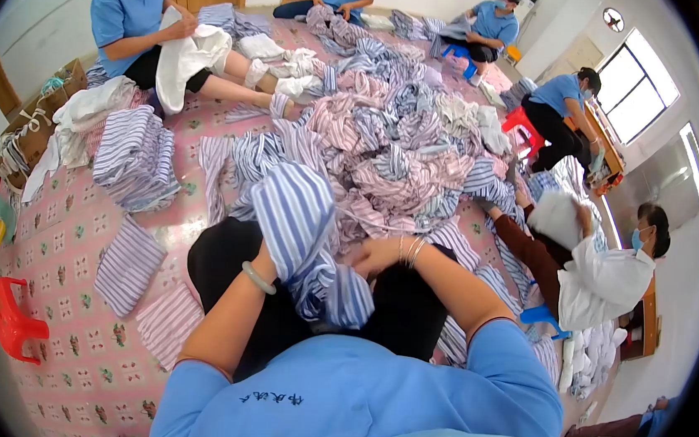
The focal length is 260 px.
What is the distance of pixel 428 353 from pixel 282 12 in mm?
2166

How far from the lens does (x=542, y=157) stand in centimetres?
168.0

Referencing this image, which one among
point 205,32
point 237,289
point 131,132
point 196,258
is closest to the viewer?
point 237,289

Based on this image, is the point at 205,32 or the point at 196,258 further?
the point at 205,32

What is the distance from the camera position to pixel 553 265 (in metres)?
0.867

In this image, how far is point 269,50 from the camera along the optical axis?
114.4 cm

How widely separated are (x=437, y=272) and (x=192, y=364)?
40.4 centimetres

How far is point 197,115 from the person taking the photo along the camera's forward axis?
3.125ft

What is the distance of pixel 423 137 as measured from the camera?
0.940 meters

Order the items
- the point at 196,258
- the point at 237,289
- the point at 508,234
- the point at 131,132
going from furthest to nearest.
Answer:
the point at 508,234
the point at 131,132
the point at 196,258
the point at 237,289

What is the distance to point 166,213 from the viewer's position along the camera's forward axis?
772mm

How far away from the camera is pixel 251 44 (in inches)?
44.94

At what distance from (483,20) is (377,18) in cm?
94.4

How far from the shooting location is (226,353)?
0.309m

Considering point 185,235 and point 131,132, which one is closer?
point 131,132

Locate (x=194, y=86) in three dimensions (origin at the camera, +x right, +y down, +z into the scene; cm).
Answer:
(-64.1, -55.5, 81.7)

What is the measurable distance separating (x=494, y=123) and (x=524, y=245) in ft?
2.227

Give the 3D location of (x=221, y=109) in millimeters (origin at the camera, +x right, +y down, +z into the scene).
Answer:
(-598, -515, 1013)

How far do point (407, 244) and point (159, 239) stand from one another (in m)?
0.832

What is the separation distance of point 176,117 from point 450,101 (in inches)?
52.46

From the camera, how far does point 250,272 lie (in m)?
0.353

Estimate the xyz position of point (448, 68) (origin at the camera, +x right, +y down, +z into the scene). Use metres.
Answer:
(0.872, -1.277, 1.809)

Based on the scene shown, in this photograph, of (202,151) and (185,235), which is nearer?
(185,235)
